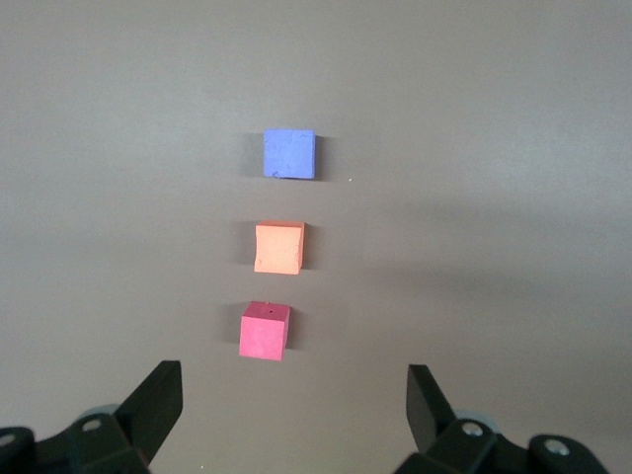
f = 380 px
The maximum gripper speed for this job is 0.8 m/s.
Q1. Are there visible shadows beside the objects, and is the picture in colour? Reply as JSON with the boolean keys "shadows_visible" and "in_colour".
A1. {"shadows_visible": true, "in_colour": true}

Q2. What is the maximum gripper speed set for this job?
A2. The maximum gripper speed is 0.8 m/s.

Q3. I want the depth gap: how far behind the pinkish-red cube at (264, 332) is pixel (19, 344), in inches?
A3. 3.4 inches.

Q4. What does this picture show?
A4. Three coloured blocks sit in a rough line on a plain grey surface, with two black gripper fingers at the bottom edge.

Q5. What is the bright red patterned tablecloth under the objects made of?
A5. No tablecloth; the surface is plain grey.

Q6. Depth comparison between the point at (289, 153) and pixel (481, 393): which is farther?
A6. Pixel (481, 393).

